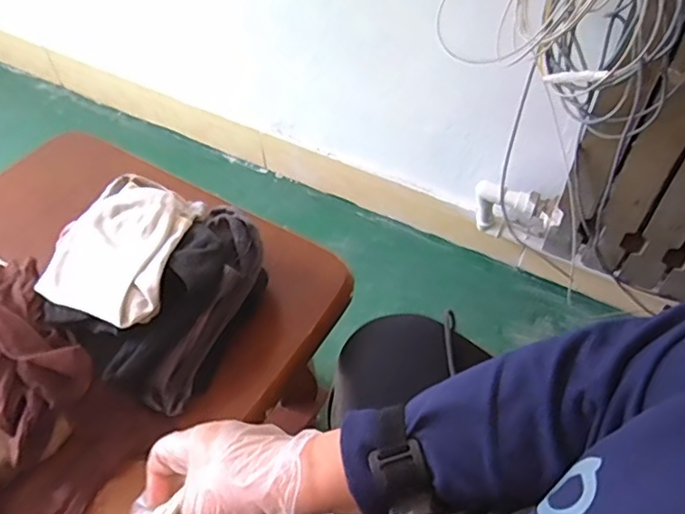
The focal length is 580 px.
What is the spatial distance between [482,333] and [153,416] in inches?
27.11

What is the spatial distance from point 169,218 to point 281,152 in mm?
697

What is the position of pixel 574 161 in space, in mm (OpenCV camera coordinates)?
(305, -125, 727)

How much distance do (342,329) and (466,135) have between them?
1.396ft

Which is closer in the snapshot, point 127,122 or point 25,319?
point 25,319

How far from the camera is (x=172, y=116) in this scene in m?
1.38

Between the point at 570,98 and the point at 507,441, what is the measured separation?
43.4 cm

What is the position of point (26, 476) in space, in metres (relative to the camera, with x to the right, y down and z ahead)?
(-0.267, 0.187, 0.542)

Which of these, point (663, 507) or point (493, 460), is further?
point (493, 460)

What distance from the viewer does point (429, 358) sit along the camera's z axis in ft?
1.94

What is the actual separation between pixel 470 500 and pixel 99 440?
13.29 inches

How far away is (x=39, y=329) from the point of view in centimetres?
53.7

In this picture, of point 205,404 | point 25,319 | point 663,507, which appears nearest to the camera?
point 663,507

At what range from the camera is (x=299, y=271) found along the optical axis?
68.8 cm

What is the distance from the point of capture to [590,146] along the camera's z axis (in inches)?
28.00

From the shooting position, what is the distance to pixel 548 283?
110.2cm

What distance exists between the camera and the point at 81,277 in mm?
558

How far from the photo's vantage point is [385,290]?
1156 mm

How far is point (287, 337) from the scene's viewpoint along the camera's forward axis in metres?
0.65

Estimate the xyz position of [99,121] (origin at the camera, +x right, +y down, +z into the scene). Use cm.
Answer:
(-56.8, -32.2, 144.6)

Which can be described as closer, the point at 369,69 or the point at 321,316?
the point at 321,316

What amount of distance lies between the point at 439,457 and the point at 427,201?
79.2cm

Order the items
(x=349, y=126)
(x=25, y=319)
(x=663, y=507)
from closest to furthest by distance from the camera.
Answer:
(x=663, y=507), (x=25, y=319), (x=349, y=126)
